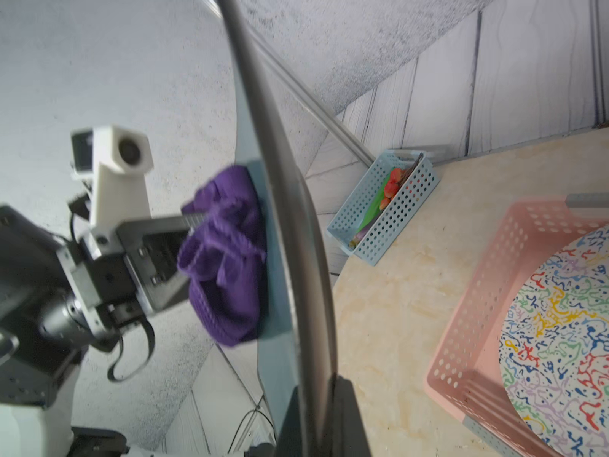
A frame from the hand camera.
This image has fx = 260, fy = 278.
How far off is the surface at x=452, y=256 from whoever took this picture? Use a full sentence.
In camera coordinates, the surface at x=452, y=256 has a depth of 0.483m.
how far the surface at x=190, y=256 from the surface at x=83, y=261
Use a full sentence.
The straight-line distance between the surface at x=190, y=256 and the surface at x=83, y=261 is 0.068m.
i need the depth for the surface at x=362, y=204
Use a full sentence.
The surface at x=362, y=204 is at a depth of 0.755m.
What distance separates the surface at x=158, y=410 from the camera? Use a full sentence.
The depth of the surface at x=158, y=410 is 0.606m.
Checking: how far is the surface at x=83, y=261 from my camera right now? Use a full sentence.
The distance between the lens and the surface at x=83, y=261 is 0.166m.
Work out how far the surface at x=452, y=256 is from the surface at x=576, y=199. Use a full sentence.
The distance of the surface at x=452, y=256 from the surface at x=576, y=199 is about 0.204m.
